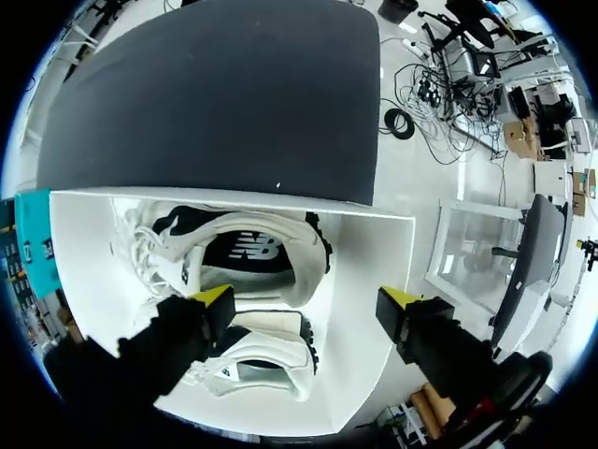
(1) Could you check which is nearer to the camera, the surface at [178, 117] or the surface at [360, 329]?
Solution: the surface at [360, 329]
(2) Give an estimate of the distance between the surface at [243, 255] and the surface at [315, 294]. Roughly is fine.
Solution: 11 cm
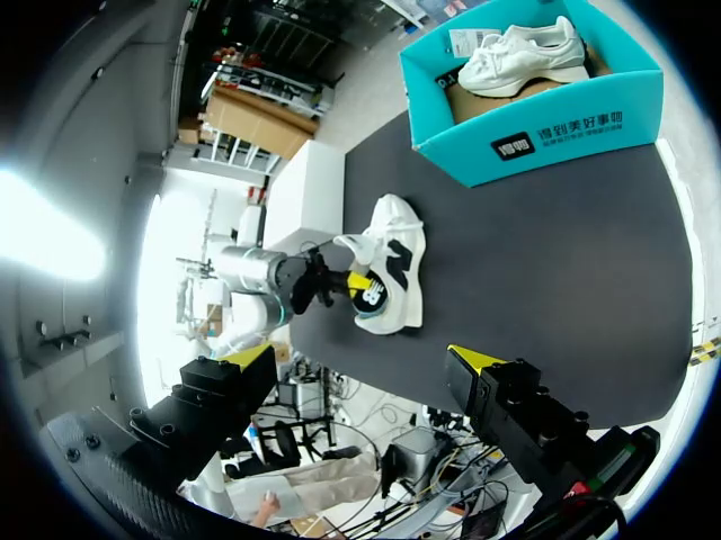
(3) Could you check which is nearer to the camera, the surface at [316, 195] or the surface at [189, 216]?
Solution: the surface at [316, 195]
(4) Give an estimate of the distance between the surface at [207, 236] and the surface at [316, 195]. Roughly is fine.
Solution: 374 cm
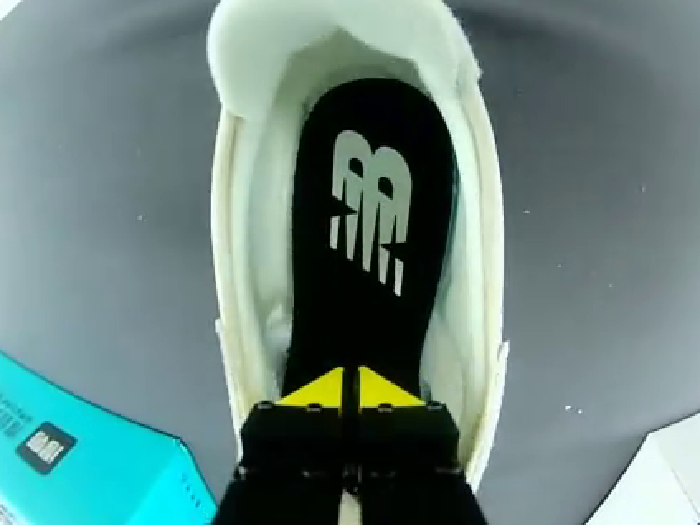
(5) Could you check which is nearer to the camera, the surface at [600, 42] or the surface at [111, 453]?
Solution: the surface at [600, 42]
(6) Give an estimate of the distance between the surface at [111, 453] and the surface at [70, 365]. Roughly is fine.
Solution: 10 cm
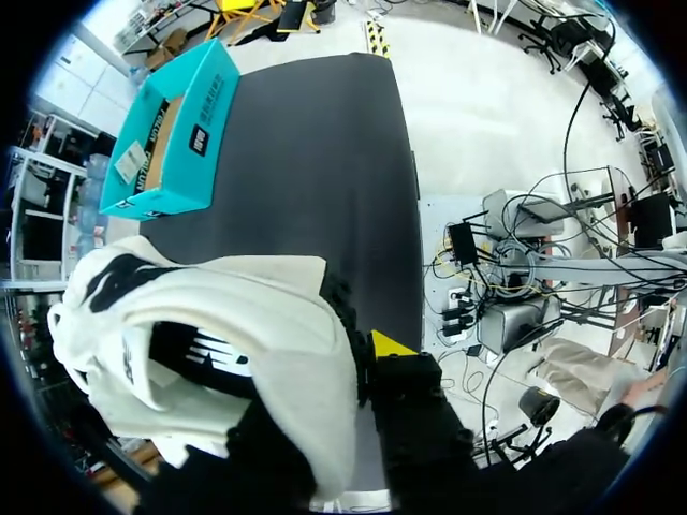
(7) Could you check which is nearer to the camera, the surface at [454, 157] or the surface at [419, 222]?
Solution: the surface at [419, 222]
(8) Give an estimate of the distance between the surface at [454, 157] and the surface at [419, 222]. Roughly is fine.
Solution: 102 cm
